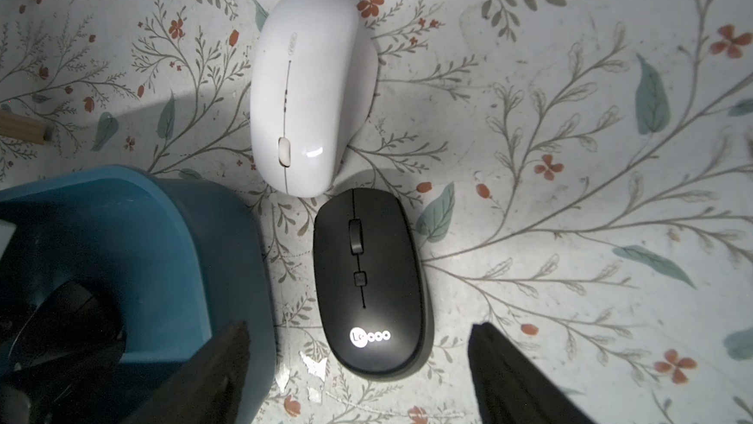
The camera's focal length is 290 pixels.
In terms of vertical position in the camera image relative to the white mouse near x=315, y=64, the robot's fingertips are further down.
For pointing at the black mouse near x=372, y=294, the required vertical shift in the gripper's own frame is down.
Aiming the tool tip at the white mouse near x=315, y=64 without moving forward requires 2 cm left and 7 cm up.
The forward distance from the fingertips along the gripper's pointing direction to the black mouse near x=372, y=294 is 4 cm.
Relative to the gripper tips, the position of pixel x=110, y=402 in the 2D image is lower.
